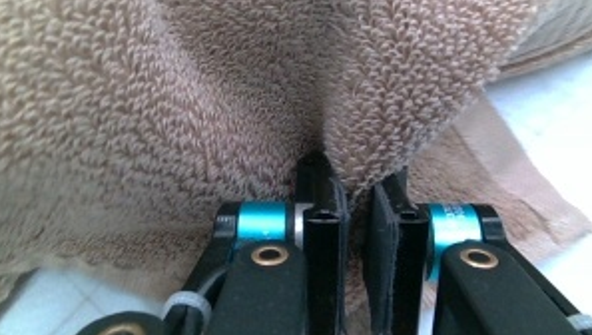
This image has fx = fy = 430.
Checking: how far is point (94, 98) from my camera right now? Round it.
Around 8 cm
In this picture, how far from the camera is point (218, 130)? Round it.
Around 9 cm
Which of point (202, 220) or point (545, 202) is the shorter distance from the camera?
Point (202, 220)
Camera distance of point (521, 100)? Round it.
Around 14 cm
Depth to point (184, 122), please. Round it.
Around 9 cm
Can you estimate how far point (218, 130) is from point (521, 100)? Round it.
Around 10 cm
